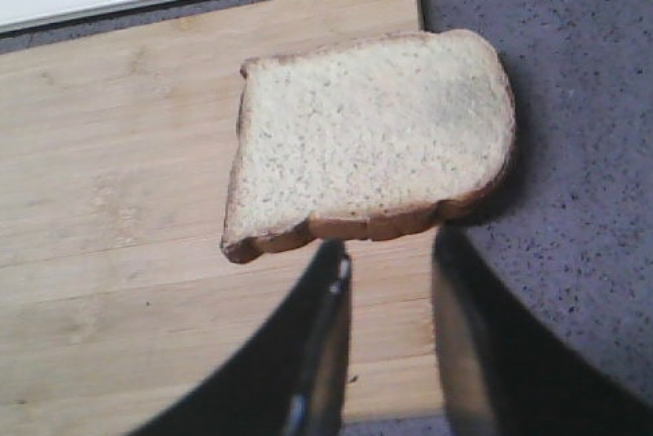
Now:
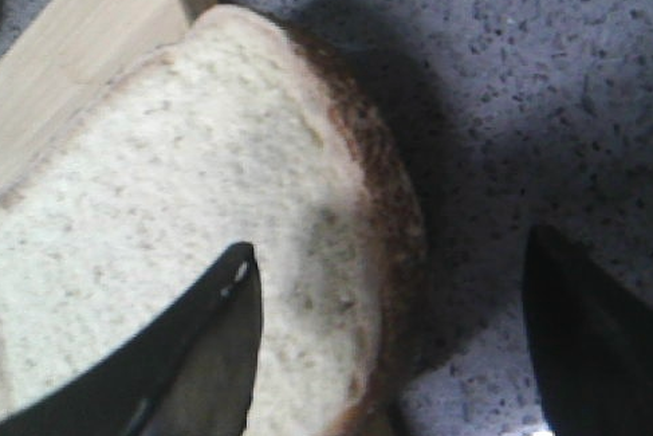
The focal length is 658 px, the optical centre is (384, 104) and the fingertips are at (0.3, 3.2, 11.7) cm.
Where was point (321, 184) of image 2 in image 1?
[491, 111]
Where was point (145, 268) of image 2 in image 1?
[374, 114]
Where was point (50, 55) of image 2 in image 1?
[318, 12]
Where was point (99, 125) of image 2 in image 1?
[370, 49]
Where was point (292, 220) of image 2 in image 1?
[470, 119]
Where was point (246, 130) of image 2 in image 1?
[459, 79]
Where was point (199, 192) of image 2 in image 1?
[422, 94]
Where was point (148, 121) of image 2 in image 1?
[402, 57]
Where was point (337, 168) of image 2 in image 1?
[502, 107]
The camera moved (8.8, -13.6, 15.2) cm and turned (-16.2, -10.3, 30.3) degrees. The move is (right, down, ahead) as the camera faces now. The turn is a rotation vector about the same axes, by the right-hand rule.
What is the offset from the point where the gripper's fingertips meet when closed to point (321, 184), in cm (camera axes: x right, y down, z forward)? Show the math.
Same point in image 1: (491, 111)
Lens distortion: small
Corrected for the turn = (491, 111) rotated by (16.2, 10.3, -30.3) degrees = (557, -170)
Shift in y = -170 - 184 = -354 px
Pixels from centre = -170 - 104 = -274 px
Depth = (focal length * move down - pixels from centre * move ahead) / shift = (658 * (-13.6) - (-274) * 15.2) / (-354) = (-8948.8 - (-4164.8)) / (-354) = -4784 / (-354) = 13.5 cm
Right of the camera = (x - centre x) * depth / focal length = (321 - 384) * 13.5 / 658 = -1.3 cm
Down from the camera = (y - centre y) * depth / focal length = (184 - 104) * 13.5 / 658 = 1.6 cm
From the fingertips = (right, down, depth) - fingertips = (-1.3, 1.6, 13.5) - (0.3, 3.2, 11.7) = (-1.6, -1.6, 1.8) cm
Would the fingertips close on that exact spot? no
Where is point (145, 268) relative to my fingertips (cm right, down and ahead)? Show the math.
Same point in image 1: (374, 114)
Lens distortion: small
Corrected for the turn = (374, 114) rotated by (16.2, 10.3, -30.3) degrees = (447, -97)
Shift in y = -97 - 268 = -365 px
Pixels from centre = -97 - 104 = -201 px
Depth = (focal length * move down - pixels from centre * move ahead) / shift = (658 * (-13.6) - (-201) * 15.2) / (-365) = (-8948.8 - (-3055.2)) / (-365) = -5893.6 / (-365) = 16.1 cm
Right of the camera = (x - centre x) * depth / focal length = (145 - 384) * 16.1 / 658 = -5.8 cm
Down from the camera = (y - centre y) * depth / focal length = (268 - 104) * 16.1 / 658 = 4.0 cm
From the fingertips = (right, down, depth) - fingertips = (-5.8, 4.0, 16.1) - (0.3, 3.2, 11.7) = (-6.1, 0.8, 4.4) cm
Would the fingertips close on that exact spot? no
